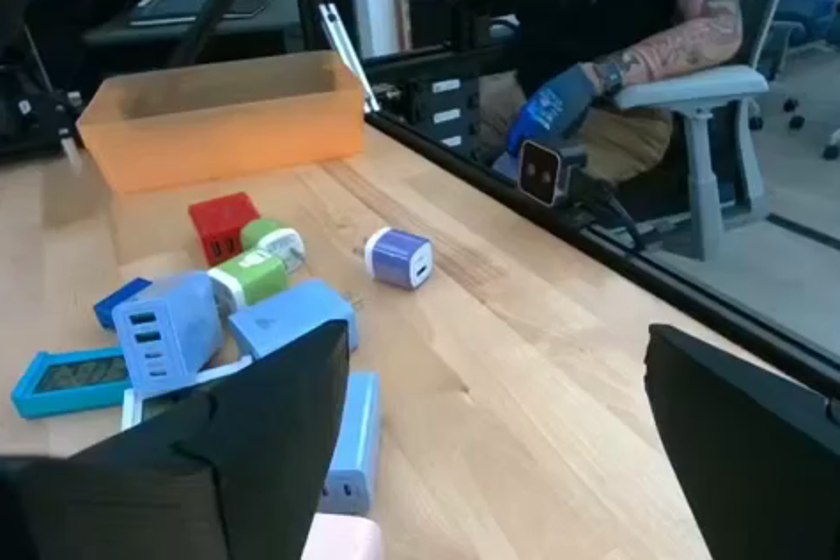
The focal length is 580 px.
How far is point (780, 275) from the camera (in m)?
1.775
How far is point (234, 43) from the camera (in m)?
0.906
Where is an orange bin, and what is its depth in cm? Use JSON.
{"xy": [210, 123], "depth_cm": 51.0}
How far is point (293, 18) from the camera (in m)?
0.919
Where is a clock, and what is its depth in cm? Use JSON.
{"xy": [75, 381], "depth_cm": 29.2}
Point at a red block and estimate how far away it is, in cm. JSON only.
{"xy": [220, 215], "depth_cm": 41.5}
